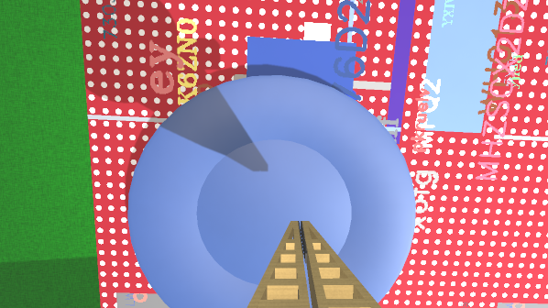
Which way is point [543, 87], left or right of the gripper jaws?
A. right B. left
A
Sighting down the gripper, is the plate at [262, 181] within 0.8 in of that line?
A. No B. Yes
A
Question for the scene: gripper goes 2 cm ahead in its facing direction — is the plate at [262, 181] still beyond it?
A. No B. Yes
B
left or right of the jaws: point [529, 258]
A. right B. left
A
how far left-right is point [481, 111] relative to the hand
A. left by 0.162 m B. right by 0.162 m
B
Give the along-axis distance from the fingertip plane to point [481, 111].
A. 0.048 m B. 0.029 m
A
